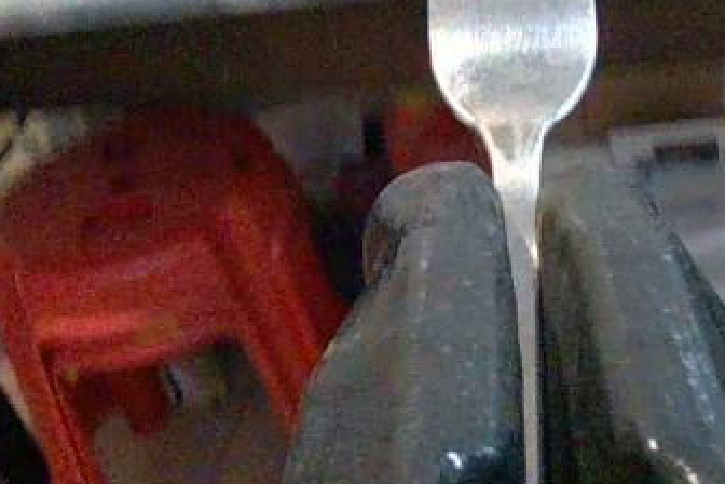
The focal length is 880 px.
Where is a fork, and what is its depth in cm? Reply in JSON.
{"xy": [512, 52], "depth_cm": 11.8}
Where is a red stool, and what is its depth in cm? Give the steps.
Position in the image: (171, 182)
Endpoints: (28, 405), (333, 294)
Size in pixels = √((333 − 28)² + (405 − 294)²) = 325 px
True size ≈ 30.7 cm
Depth = focal length × true size ÷ size in pixels = 880 × 30.7 ÷ 325 = 83.1 cm
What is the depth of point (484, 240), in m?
0.081
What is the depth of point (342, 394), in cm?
6.6
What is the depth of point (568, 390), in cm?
7.0
